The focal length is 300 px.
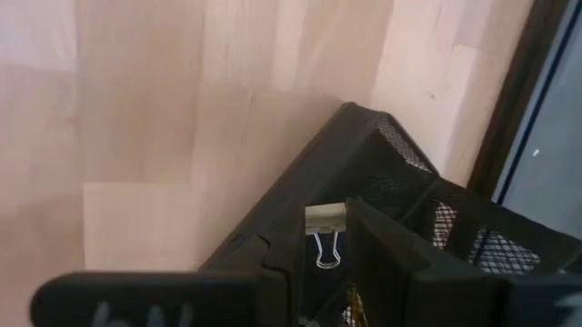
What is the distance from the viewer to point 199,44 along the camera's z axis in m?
0.130

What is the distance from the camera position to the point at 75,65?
4.65 inches

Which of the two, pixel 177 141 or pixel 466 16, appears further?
pixel 466 16

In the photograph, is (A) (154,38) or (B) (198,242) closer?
(A) (154,38)

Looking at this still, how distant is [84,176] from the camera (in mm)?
132

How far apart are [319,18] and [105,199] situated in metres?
0.135

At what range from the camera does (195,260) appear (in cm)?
16.4

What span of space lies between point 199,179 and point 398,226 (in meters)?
0.104

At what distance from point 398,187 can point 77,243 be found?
0.533 feet

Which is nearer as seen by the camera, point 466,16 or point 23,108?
point 23,108

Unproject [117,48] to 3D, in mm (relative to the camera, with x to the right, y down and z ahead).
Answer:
(-71, -47, 121)

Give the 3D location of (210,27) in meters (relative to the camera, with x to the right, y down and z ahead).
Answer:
(-0.035, -0.059, 0.130)

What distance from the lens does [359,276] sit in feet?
0.279

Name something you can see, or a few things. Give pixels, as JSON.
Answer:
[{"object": "binder clip", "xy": [325, 238]}]

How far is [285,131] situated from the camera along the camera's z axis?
157 millimetres

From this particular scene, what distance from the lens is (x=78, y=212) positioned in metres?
0.136

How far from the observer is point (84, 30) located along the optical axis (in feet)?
0.379

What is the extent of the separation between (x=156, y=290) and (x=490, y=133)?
0.761 feet
